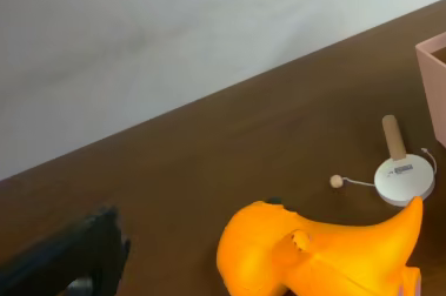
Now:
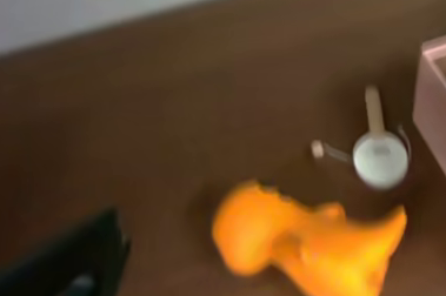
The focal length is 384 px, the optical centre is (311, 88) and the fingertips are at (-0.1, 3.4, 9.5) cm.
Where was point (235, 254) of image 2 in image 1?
[239, 274]
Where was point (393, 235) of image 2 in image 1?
[410, 225]
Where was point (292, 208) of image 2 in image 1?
[295, 218]
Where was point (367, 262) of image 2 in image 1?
[382, 256]
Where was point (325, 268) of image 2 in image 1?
[332, 265]
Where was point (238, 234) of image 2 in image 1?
[239, 251]
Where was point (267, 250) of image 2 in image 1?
[270, 261]
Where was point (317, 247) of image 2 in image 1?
[321, 245]
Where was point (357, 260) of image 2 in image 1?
[369, 255]
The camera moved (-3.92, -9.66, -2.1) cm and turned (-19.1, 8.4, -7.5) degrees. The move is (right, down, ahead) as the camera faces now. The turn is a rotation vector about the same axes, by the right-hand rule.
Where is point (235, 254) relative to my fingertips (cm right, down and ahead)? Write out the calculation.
Same point in image 1: (239, 274)
Lens distortion: small
Corrected for the turn = (239, 274) rotated by (19.1, -8.4, 7.5) degrees = (173, 124)
Disparity in y = 124 − 254 = -130 px
Pixels from centre = 124 − 88 = 36 px
Depth = (focal length × move down − pixels from centre × move ahead) ÷ disparity = (384 × (-9.66) − 36 × (-2.1)) ÷ (-130) = (-3709.44 − (-75.6)) ÷ (-130) = -3633.84 ÷ (-130) = 28.0 cm
Right of the camera = (x − centre x) × depth ÷ focal length = (235 − 311) × 28.0 ÷ 384 = -5.5 cm
Down from the camera = (y − centre y) × depth ÷ focal length = (254 − 88) × 28.0 ÷ 384 = 12.1 cm
From the fingertips = (right, down, depth) − fingertips = (-5.5, 12.1, 28.0) − (-0.1, 3.4, 9.5) = (-5.4, 8.7, 18.5) cm
Between the fingers? no
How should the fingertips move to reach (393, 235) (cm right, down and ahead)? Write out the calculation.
Same point in image 1: (410, 225)
Lens distortion: small
Corrected for the turn = (410, 225) rotated by (19.1, -8.4, 7.5) degrees = (338, 97)
Disparity in y = 97 − 235 = -138 px
Pixels from centre = 97 − 88 = 9 px
Depth = (focal length × move down − pixels from centre × move ahead) ÷ disparity = (384 × (-9.66) − 9 × (-2.1)) ÷ (-138) = (-3709.44 − (-18.9)) ÷ (-138) = -3690.54 ÷ (-138) = 26.7 cm
Right of the camera = (x − centre x) × depth ÷ focal length = (393 − 311) × 26.7 ÷ 384 = 5.7 cm
Down from the camera = (y − centre y) × depth ÷ focal length = (235 − 88) × 26.7 ÷ 384 = 10.2 cm
From the fingertips = (right, down, depth) − fingertips = (5.7, 10.2, 26.7) − (-0.1, 3.4, 9.5) = (5.8, 6.8, 17.2) cm
Between the fingers? no
